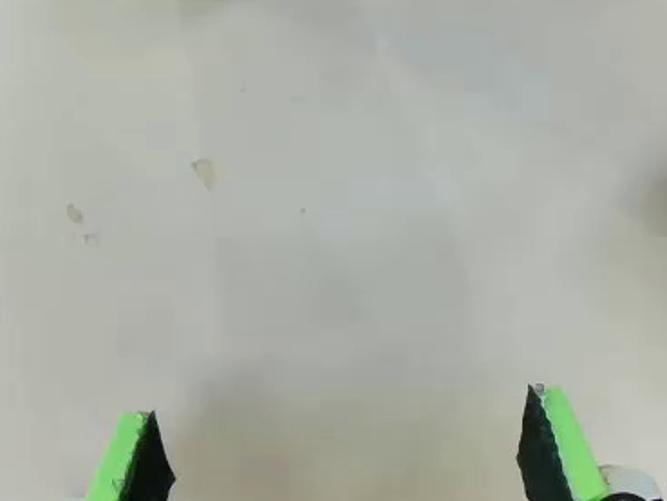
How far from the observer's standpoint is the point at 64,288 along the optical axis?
262 millimetres

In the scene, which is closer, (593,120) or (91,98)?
(593,120)

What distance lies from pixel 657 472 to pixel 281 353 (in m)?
0.156

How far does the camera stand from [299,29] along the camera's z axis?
259mm

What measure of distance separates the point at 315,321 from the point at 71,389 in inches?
4.31

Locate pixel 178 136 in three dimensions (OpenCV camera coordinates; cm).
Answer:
(-6.4, -4.7, 26.2)

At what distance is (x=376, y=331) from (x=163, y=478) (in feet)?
0.406

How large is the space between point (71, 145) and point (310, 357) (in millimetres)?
139

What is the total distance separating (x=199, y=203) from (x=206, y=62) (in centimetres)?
6.1

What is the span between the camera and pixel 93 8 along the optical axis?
274mm

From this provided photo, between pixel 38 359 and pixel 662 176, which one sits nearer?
pixel 662 176

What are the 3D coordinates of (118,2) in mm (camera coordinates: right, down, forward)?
(-97, -113, 272)

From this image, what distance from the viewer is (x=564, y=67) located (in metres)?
0.243

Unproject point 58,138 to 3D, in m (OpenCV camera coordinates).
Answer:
(-0.122, -0.050, 0.269)

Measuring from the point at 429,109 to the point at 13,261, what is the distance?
190 millimetres

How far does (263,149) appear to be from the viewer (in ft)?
0.841

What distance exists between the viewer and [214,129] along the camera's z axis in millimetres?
260

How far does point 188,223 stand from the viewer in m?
0.258

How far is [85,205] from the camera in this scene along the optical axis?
0.868ft

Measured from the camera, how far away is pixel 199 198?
0.846 feet

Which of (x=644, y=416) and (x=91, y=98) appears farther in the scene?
(x=91, y=98)
